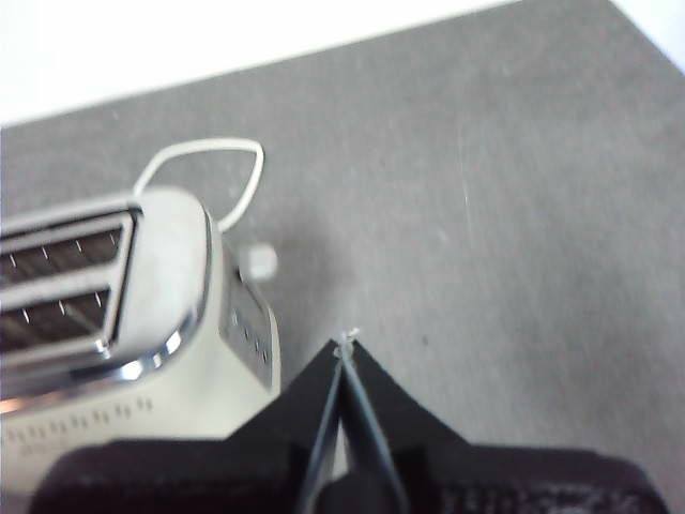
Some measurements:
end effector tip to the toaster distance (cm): 18.4
